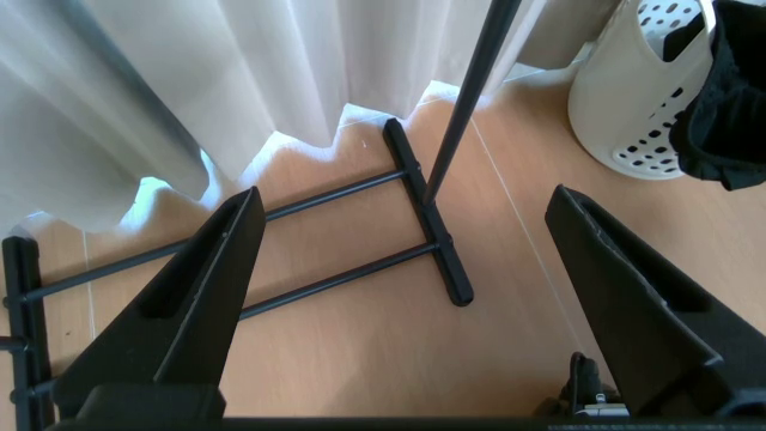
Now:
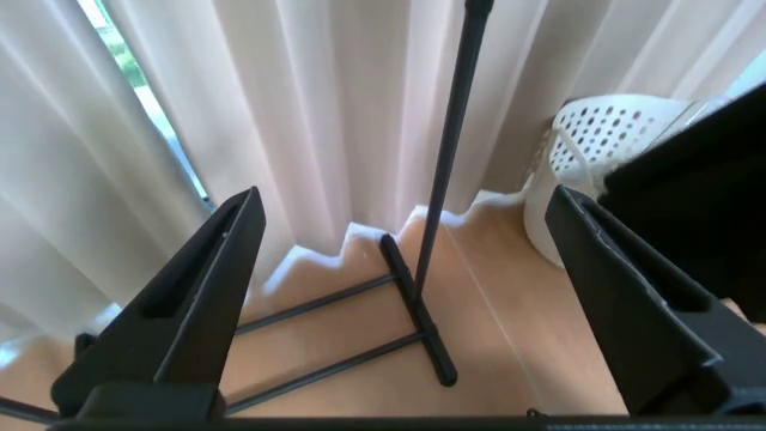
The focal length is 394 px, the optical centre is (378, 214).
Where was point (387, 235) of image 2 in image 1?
[393, 120]
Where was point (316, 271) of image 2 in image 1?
[303, 164]
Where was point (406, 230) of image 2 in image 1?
[417, 114]
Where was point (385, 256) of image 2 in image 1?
[390, 147]
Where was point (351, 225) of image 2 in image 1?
[346, 107]
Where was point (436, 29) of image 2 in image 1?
out of view
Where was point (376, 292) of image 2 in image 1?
[378, 192]
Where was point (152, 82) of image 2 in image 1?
out of view
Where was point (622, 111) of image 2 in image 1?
out of view
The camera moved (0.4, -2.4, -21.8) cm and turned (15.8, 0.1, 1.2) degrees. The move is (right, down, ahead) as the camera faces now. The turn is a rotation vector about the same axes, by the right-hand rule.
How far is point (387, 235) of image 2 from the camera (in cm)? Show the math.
Match in image 1: (393, 120)
Lens distortion: small
With the camera's turn undone = (393, 120) rotated by (-15.8, -0.1, -1.2) degrees = (391, 230)
Shift in y = 230 - 235 = -5 px, too small to triangulate
Estimated depth ≈ 109.0 cm
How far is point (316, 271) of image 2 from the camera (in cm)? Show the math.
Match in image 1: (303, 164)
Lens distortion: small
With the camera's turn undone = (303, 164) rotated by (-15.8, -0.1, -1.2) degrees = (302, 275)
Shift in x = 302 - 316 = -14 px
Pixels from centre = 302 - 378 = -76 px
Depth = (focal length · move right - pixels from centre · move ahead) / shift = (394 · 0.4 - (-76) · (-21.8)) / (-14) = (157.6 - 1656.8) / (-14) = -1499.2 / (-14) = 107.1 cm
